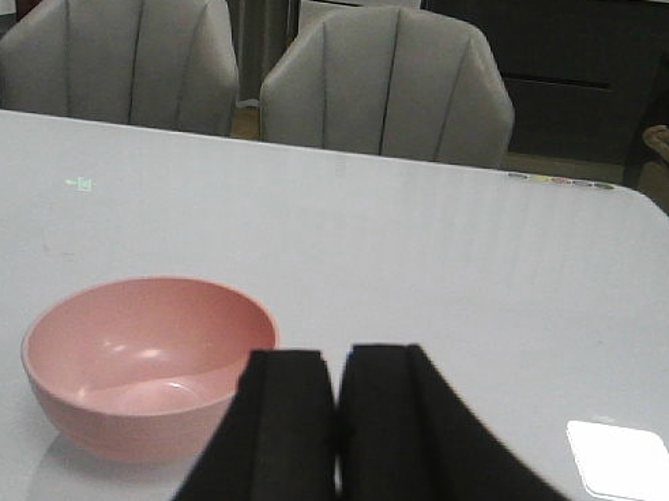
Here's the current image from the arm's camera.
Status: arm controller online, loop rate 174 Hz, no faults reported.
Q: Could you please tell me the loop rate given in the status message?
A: The reported loop rate is 174 Hz.
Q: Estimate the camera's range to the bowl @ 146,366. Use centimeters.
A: 42.2 centimetres
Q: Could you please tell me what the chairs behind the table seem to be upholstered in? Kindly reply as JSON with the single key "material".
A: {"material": "leather or faux leather"}
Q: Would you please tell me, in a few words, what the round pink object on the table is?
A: A pink bowl.
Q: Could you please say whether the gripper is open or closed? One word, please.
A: Closed
